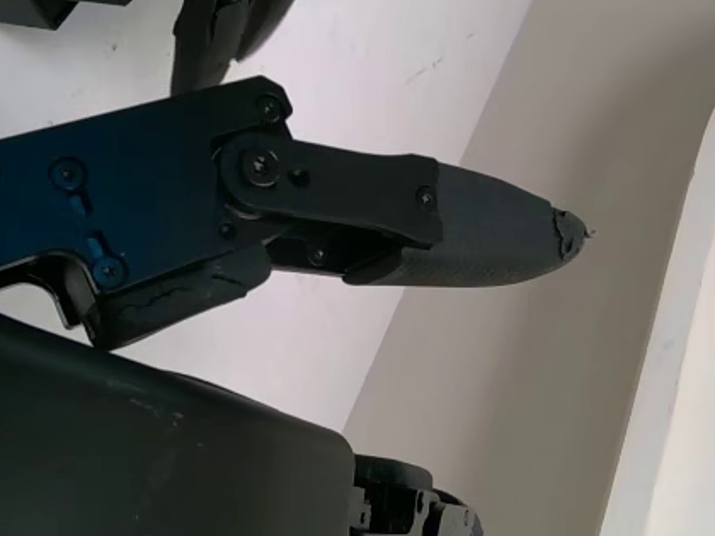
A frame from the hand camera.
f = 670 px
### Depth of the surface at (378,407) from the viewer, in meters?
The depth is 0.844 m.

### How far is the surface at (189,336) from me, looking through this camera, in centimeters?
Approximately 40.9 cm.

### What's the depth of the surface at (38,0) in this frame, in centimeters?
20.7 cm, roughly.

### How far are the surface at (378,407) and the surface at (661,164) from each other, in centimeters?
That's roughly 50.0 cm.

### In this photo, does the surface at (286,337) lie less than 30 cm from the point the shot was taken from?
no

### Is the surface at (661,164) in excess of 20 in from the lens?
yes

